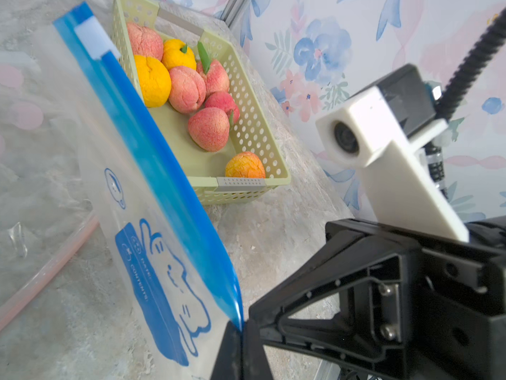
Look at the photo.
(1) Estimate the peach at [208, 124]'s real width, not how big it looks in the image. Report lengths in cm.
Solution: 6.0 cm
(2) The basket vs the peach at [208, 124], which is nearer the lens?
Solution: the basket
